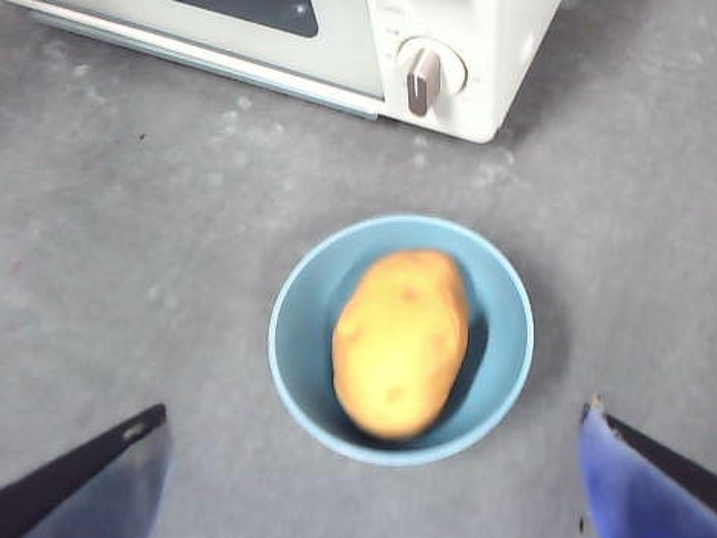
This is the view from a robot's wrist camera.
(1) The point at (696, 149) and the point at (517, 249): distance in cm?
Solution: 11.9
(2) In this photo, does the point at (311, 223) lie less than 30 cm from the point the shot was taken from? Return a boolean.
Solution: false
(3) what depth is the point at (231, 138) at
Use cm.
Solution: 44.2
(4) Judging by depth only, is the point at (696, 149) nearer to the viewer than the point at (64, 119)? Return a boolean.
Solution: true
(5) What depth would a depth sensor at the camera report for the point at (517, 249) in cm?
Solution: 38.1
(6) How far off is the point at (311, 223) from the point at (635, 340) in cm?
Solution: 19.0
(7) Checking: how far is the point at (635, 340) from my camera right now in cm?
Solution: 34.9
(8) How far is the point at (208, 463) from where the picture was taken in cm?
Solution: 35.2
